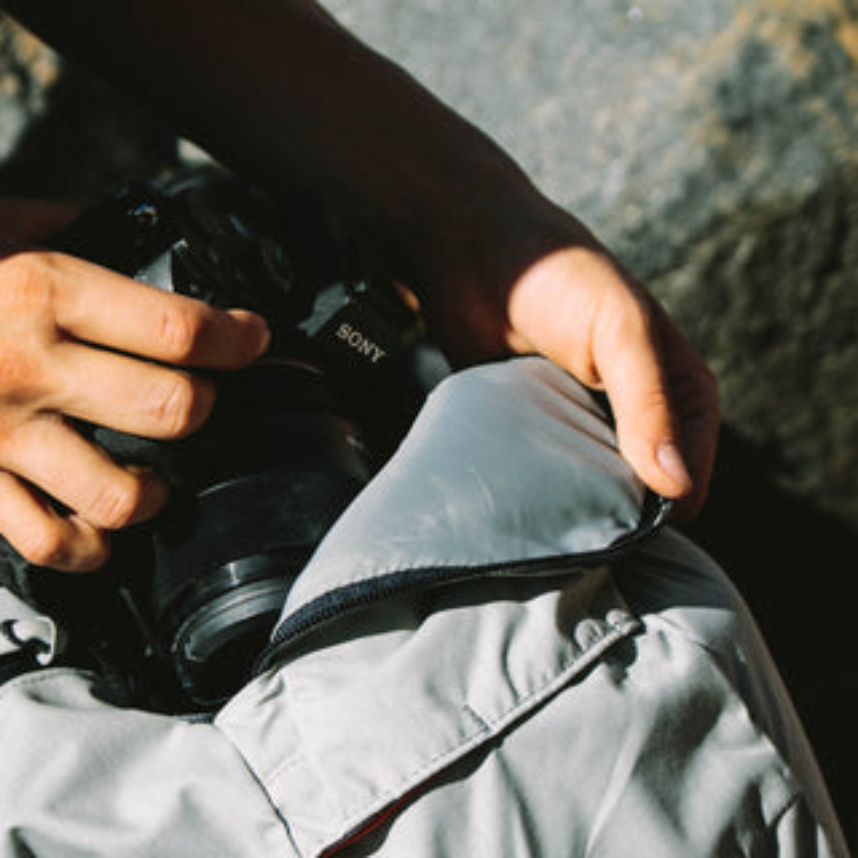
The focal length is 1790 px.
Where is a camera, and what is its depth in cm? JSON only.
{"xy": [248, 441], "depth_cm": 57.7}
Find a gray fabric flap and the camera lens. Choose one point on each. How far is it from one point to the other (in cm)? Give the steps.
Gray fabric flap: pixel (486, 486), depth ≈ 55.4 cm
Camera lens: pixel (250, 521), depth ≈ 56.7 cm
Offset across the image ≈ 7.4 cm
Depth offset = 56.7 - 55.4 = 1.3 cm
Distance = √(offset across the image² + depth offset²) = √(7.4² + 1.3²) = 7.5 cm
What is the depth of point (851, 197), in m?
0.792
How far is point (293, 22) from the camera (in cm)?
71.2
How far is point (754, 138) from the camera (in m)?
0.796
